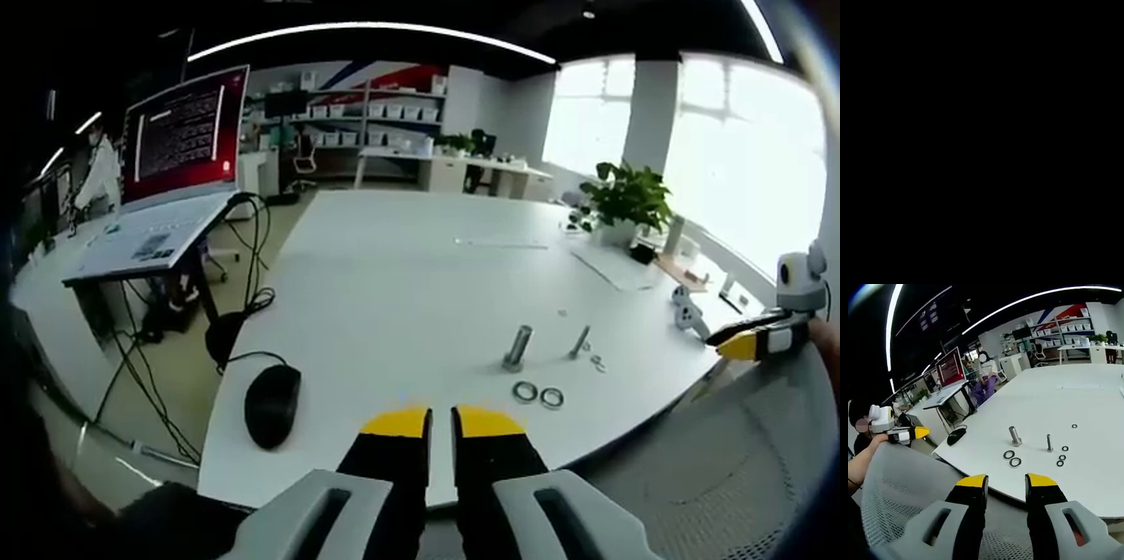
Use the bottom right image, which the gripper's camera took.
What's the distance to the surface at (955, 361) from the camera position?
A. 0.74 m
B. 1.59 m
A

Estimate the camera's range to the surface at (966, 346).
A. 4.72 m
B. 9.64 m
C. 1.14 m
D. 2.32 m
A

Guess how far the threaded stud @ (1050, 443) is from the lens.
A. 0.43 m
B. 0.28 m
B

